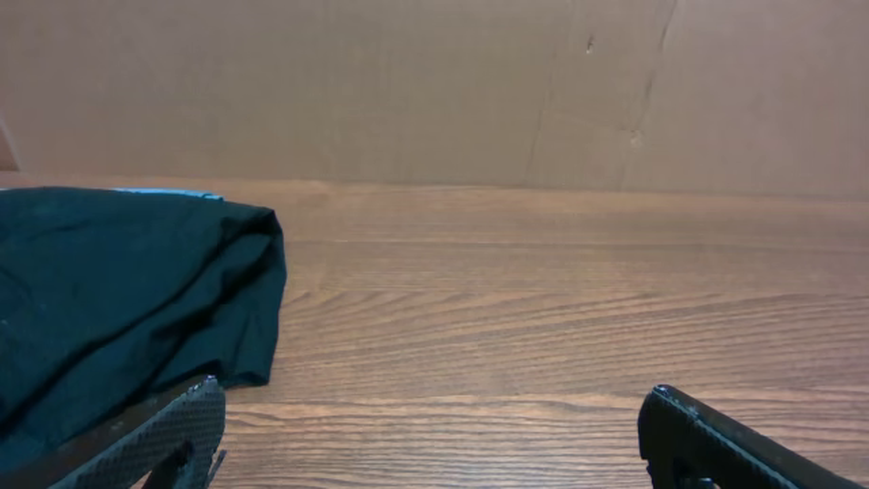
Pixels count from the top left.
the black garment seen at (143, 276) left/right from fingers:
left 7.9 in
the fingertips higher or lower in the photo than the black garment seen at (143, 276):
lower
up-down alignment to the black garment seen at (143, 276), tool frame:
down 3.1 in
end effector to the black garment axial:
7.4 in
